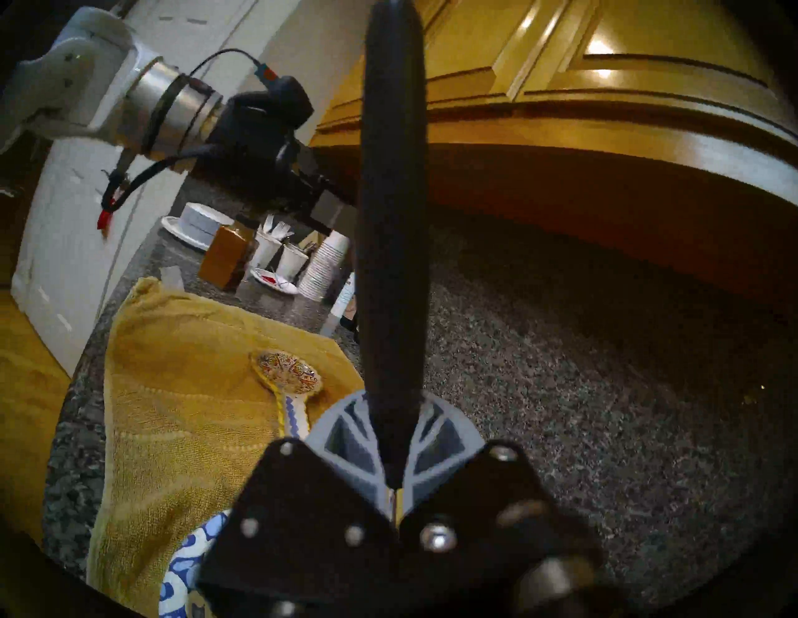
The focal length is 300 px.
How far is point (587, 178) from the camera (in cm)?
37.0
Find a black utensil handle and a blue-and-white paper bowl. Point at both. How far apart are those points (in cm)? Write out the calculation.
Black utensil handle: at (390, 216), depth ≈ 6.9 cm
Blue-and-white paper bowl: at (182, 560), depth ≈ 12.1 cm
Difference across the image ≈ 18.6 cm
Depth difference = 12.1 - 6.9 = 5.2 cm
Distance = √(difference across the image² + depth difference²) = √(18.6² + 5.2²) = 19.3 cm
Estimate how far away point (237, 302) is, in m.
0.625
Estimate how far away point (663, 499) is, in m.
0.341
